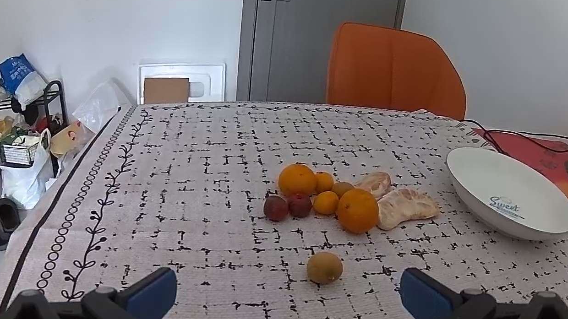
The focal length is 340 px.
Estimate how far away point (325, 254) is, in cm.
26.7
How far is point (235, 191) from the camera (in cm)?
35.6
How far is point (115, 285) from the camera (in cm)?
23.2
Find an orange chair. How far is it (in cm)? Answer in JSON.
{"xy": [394, 72], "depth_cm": 92.0}
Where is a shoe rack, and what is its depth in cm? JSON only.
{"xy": [48, 96], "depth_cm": 144.7}
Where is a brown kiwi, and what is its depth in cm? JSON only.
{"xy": [324, 267], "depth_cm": 26.0}
